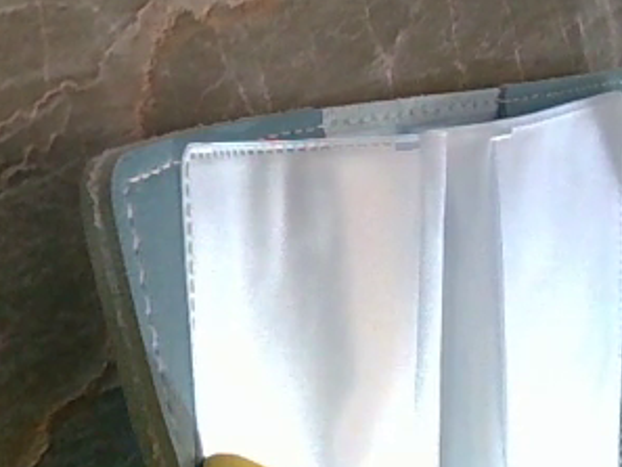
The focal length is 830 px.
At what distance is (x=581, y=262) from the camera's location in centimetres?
18.0

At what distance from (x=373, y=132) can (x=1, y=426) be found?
0.070m

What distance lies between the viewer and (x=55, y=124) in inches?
3.61

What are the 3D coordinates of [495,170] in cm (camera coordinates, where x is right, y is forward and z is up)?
(3.2, 15.2, 1.1)

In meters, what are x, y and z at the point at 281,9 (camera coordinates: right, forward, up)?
(-0.004, 0.117, 0.032)

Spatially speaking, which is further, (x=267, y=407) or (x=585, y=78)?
(x=585, y=78)

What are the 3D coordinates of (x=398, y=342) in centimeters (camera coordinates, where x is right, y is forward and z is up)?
(1.4, 13.6, -1.7)

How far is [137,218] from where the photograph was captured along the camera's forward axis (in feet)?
0.299

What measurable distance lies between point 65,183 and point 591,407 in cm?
14.0

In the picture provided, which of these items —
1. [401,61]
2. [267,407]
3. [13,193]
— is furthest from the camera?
[401,61]

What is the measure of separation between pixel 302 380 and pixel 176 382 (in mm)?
30

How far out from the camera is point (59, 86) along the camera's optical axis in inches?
3.61

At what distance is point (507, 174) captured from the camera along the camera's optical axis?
155mm

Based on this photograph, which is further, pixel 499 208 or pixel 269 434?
pixel 499 208

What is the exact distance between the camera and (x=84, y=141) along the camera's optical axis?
9.5 centimetres

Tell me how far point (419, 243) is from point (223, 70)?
4.7 centimetres

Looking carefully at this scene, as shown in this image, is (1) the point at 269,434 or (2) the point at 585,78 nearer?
(1) the point at 269,434

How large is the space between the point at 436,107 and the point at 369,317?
0.037m

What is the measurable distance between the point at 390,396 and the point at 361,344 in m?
0.012

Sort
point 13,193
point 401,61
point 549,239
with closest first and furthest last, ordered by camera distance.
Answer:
point 13,193, point 401,61, point 549,239

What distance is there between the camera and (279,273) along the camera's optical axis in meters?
0.115

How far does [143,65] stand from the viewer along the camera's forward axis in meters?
0.100

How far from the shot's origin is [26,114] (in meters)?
0.089
